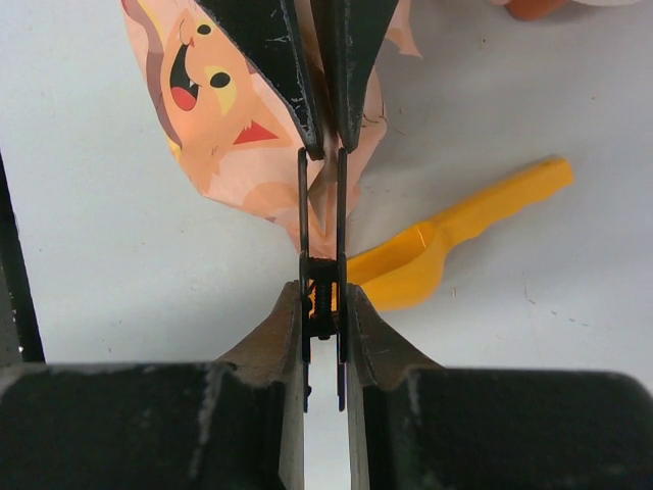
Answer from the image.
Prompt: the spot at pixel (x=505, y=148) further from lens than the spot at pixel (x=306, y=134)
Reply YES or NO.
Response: YES.

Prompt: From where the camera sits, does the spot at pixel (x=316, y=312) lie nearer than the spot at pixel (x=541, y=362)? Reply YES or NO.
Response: YES.

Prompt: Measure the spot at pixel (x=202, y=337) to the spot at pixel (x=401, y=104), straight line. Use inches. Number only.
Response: 9.5

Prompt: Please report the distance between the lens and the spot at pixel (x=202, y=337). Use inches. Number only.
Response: 12.5

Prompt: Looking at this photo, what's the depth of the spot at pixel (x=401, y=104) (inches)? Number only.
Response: 12.1

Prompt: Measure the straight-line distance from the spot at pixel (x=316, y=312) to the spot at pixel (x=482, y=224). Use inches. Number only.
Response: 7.4

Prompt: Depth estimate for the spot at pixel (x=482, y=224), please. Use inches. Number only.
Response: 11.0

